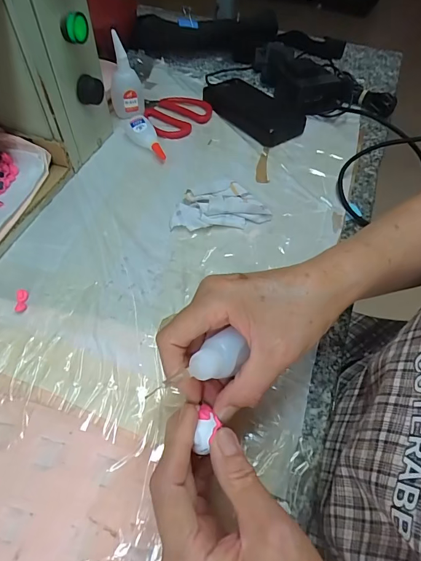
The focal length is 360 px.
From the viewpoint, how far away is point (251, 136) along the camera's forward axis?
19.89 inches

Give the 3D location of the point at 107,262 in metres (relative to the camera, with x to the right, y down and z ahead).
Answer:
(-0.106, -0.019, 0.374)

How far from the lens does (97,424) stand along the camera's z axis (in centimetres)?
28.0

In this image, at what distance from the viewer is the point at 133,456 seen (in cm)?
26.7

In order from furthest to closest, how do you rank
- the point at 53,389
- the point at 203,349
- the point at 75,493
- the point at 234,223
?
the point at 234,223, the point at 53,389, the point at 75,493, the point at 203,349

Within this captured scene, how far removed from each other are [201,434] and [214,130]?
42.7 cm

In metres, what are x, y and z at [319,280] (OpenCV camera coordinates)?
(0.068, 0.000, 0.227)

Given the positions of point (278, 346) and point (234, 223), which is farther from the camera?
point (234, 223)

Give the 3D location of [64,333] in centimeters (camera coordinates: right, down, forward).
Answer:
(-13.1, 4.7, 32.5)

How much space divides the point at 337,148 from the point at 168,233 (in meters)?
0.281

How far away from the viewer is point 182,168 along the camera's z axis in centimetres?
45.9

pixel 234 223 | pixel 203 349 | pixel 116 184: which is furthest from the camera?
pixel 116 184

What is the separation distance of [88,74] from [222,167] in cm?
19.0

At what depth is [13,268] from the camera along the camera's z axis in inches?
14.49

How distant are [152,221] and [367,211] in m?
0.260

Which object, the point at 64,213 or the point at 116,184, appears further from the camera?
the point at 116,184

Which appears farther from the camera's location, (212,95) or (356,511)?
(212,95)

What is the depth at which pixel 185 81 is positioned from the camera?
2.065 ft

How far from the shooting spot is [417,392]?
21.1cm

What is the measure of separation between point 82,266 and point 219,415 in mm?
221

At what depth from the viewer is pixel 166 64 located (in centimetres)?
66.0

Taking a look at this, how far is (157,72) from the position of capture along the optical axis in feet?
2.095

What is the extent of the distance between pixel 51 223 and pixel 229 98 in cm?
32.4
